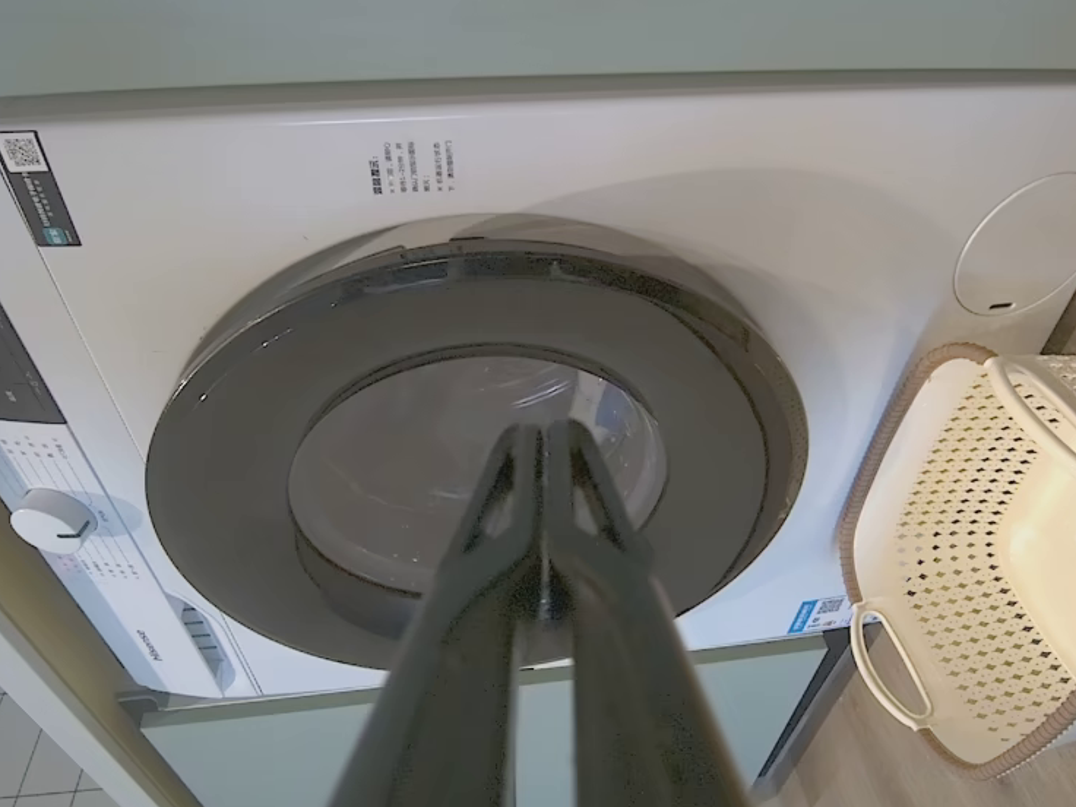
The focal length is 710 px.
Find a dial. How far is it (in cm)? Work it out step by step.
Pixel: (50, 518)
Edge pixels: (20, 501), (83, 539)
Apparent size = sqrt((83 - 20)**2 + (539 - 501)**2) = 74 px
True size ~ 4.8 cm
Distance = focal length * true size / apparent size = 710 * 4.8 / 74 = 46.1 cm
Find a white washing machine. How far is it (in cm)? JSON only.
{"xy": [233, 298], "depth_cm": 39.9}
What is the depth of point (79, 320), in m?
0.392
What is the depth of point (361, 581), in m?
0.595
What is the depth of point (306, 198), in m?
0.369
